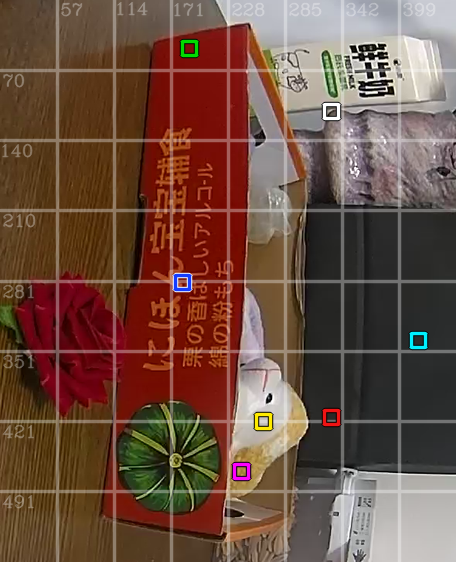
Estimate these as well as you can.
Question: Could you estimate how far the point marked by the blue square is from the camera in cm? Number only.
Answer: 31.9

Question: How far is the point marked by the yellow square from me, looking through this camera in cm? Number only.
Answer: 35.5

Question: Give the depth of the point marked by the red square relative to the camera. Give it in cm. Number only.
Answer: 50.0

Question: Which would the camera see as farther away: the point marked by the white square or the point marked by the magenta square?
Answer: point marked by the white square

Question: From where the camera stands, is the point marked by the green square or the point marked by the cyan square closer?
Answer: point marked by the green square

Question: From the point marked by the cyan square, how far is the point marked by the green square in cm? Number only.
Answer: 31.9

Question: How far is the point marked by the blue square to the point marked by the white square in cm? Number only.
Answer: 37.6

